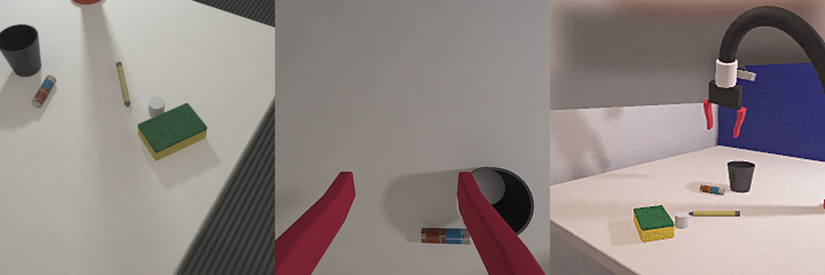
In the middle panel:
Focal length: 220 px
[INFO] the battery near <445, 236> z distance from camera (millimetres): 307
[INFO] camera distance difference the surface at <305, 178> vs the surface at <413, 37> (millimetres): 51
[INFO] Euclidean the cup near <505, 196>–the battery near <445, 236> (millimetres): 101
[INFO] the cup near <505, 196> camera distance (millimetres): 297
[INFO] the surface at <500, 207> range from camera (millimetres): 289
[INFO] distance from the surface at <298, 28> to the surface at <500, 207> (millimetres): 429
[INFO] the surface at <298, 28> or the surface at <503, 65> in front: surface at <503, 65>
[INFO] the surface at <533, 110> z-depth (millimetres): 294
